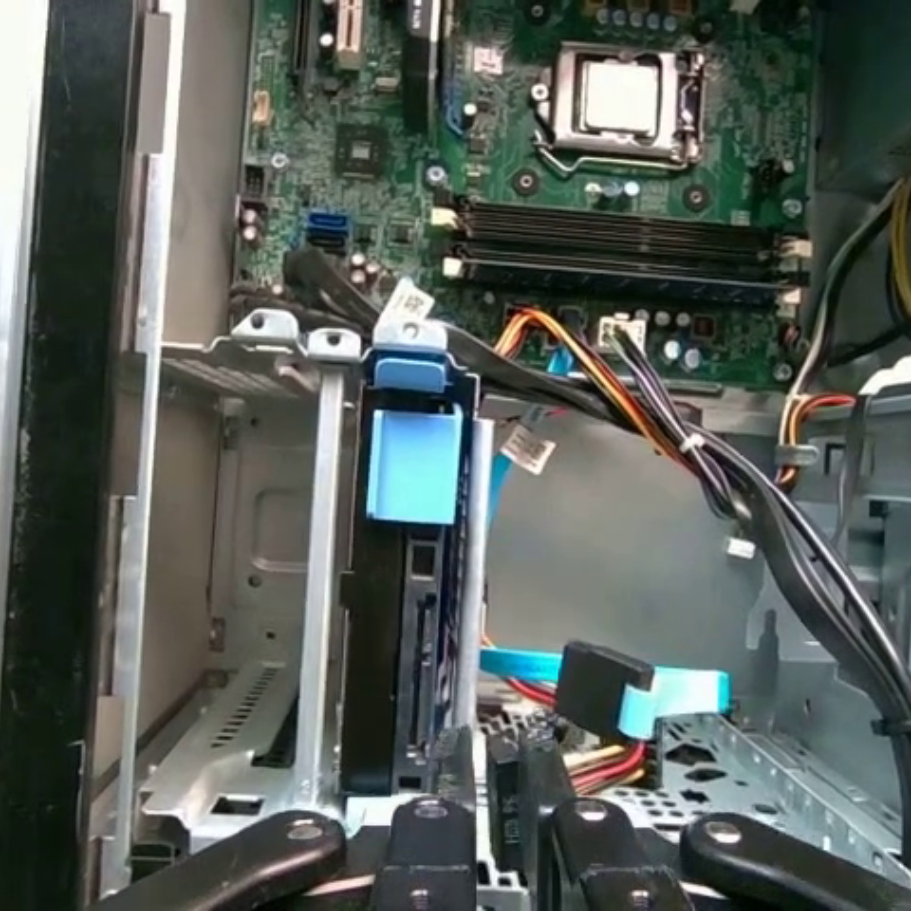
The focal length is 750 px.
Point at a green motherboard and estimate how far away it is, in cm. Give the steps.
Pixel: (334, 150)
Edge pixels: (244, 163), (805, 196)
Span in pixels = √((805 − 244)² + (196 − 163)²) = 562 px
Physical span ≈ 24.3 cm
Distance = focal length × physical span / span in pixels = 750 × 24.3 / 562 = 32.4 cm
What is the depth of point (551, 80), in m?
0.320
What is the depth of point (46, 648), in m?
0.157
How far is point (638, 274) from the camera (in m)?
0.292
